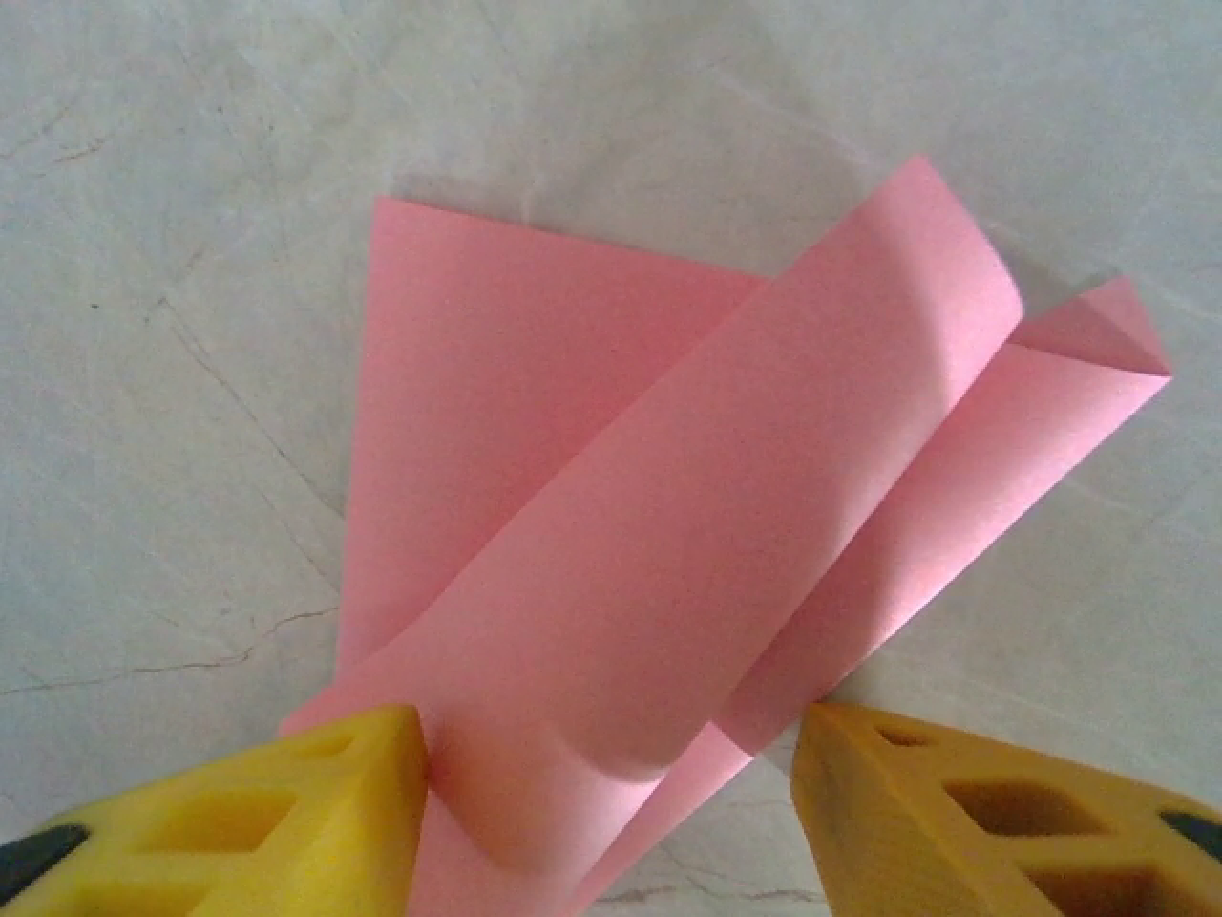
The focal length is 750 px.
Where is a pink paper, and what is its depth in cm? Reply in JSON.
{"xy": [608, 619], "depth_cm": 8.6}
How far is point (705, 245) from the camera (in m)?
0.08
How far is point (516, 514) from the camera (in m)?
0.10
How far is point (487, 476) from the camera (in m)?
0.10
